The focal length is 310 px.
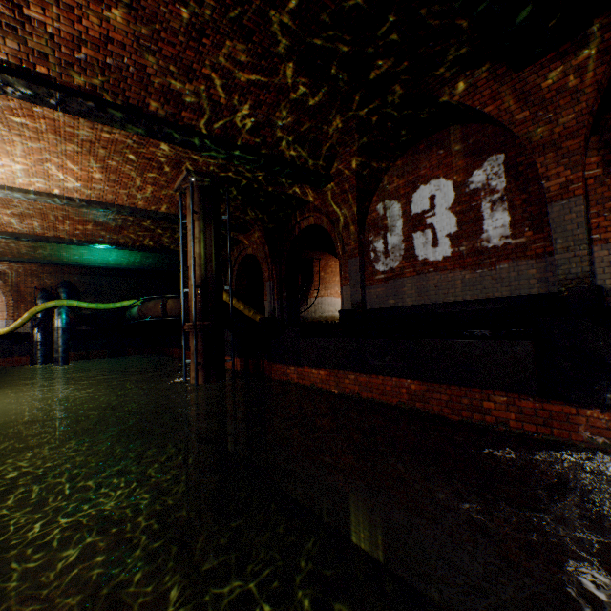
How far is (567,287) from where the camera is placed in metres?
4.91

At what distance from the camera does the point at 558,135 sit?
5.17 m

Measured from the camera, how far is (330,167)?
26.9 ft

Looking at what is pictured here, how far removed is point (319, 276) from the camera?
1930 centimetres

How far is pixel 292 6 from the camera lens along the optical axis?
4.23 metres

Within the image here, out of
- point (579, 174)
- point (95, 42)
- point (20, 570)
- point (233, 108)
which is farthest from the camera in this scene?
point (20, 570)

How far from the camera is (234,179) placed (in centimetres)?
909

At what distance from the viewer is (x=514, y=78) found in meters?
5.11

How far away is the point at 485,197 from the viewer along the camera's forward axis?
6.44m

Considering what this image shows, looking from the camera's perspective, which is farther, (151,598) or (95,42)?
(151,598)

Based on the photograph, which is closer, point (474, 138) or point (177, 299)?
point (474, 138)

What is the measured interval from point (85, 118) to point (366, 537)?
9653mm

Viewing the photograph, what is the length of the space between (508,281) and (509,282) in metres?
0.03

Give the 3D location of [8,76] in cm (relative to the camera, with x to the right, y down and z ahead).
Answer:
(-451, -347, 463)

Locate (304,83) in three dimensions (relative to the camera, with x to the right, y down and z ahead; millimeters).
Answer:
(-26, -4095, 5637)

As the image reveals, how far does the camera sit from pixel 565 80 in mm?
4805

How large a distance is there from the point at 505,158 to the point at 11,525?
1649 cm

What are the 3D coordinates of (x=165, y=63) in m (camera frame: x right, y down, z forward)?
(-2.28, -3.94, 4.97)

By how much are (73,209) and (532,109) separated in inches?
520

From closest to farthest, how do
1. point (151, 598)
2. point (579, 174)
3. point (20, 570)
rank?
point (579, 174)
point (151, 598)
point (20, 570)

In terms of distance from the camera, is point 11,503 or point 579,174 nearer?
point 579,174

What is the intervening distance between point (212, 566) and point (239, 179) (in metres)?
9.96

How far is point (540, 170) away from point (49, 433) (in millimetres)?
23415
